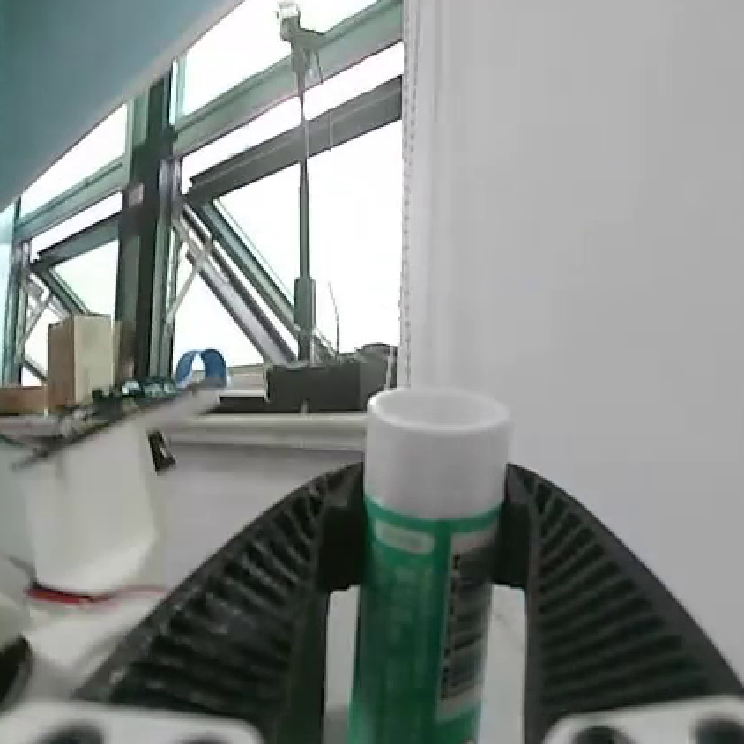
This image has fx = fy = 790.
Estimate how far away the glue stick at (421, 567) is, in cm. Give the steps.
Actual size ≈ 1.8 cm
Edges: (366, 564), (490, 571)
Size in pixels = √((490 − 366)² + (571 − 564)²) = 124 px
Depth = focal length × actual size / size in pixels = 790 × 1.8 / 124 = 11.5 cm
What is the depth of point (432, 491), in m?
0.111
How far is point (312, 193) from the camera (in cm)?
115.7
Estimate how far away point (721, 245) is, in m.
0.518
